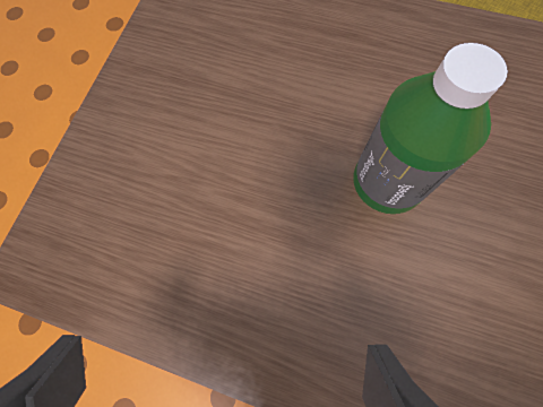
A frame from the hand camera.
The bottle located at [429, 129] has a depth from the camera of 8.4 in.
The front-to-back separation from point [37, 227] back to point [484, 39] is 2.5 in.
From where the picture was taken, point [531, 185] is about 12.8 in away.
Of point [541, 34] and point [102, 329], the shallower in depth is point [102, 329].
